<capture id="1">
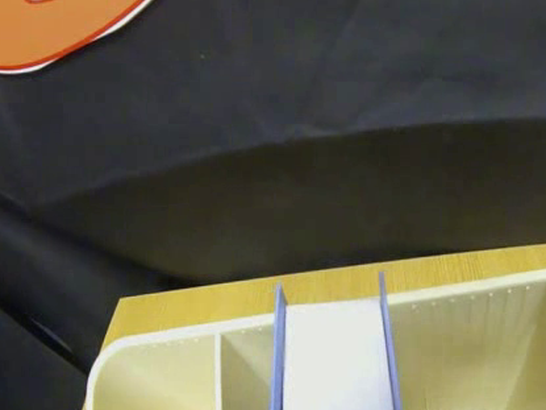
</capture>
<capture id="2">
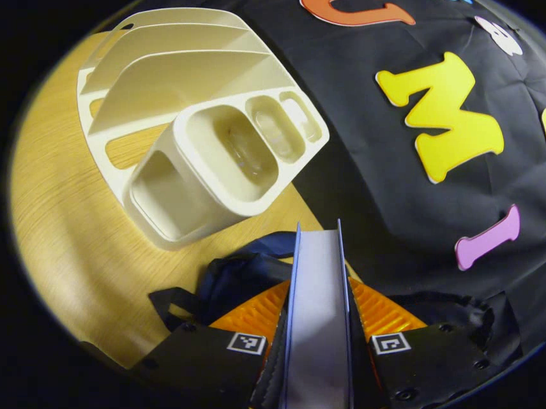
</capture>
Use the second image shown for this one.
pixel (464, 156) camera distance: 33.3 centimetres
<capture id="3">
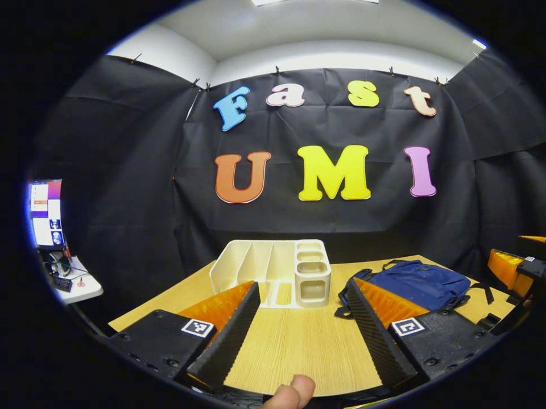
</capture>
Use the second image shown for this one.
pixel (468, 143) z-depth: 31.5 centimetres
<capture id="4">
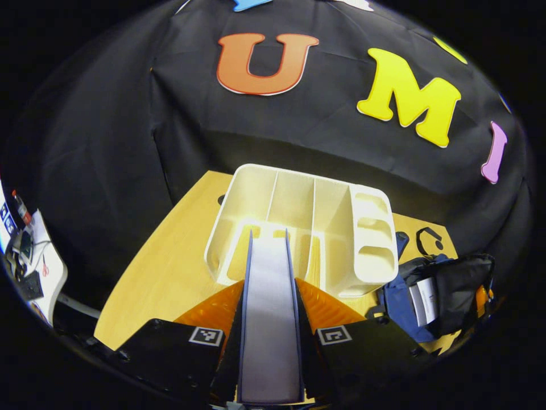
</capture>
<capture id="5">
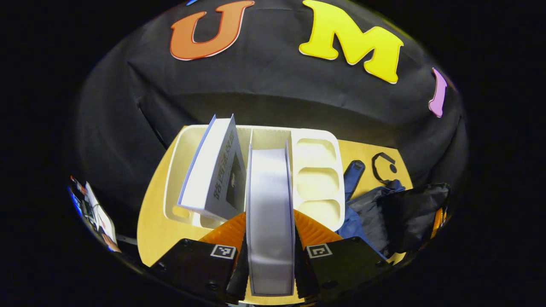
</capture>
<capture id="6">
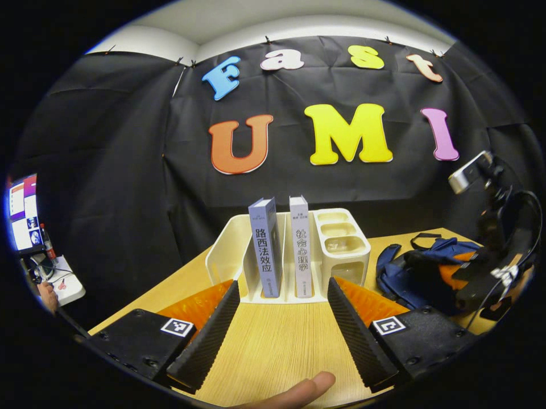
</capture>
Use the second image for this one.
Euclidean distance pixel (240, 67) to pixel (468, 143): 56.9 centimetres
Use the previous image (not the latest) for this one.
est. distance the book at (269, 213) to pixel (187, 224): 26.9 centimetres
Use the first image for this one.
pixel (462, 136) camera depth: 32.2 centimetres
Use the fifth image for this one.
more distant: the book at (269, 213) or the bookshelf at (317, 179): the bookshelf
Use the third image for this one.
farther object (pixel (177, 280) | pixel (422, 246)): pixel (177, 280)
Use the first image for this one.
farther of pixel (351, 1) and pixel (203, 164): pixel (203, 164)
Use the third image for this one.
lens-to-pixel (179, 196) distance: 99.3 centimetres
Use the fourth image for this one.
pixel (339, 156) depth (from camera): 53.0 centimetres
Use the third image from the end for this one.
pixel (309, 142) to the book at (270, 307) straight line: 53.5 centimetres
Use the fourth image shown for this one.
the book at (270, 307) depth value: 10.1 centimetres
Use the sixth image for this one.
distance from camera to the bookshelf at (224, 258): 43.3 centimetres
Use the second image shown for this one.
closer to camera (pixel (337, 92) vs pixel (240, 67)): pixel (240, 67)
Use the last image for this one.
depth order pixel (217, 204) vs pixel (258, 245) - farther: pixel (217, 204)
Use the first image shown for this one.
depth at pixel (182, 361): 21.2 centimetres
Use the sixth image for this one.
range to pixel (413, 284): 27.6 centimetres
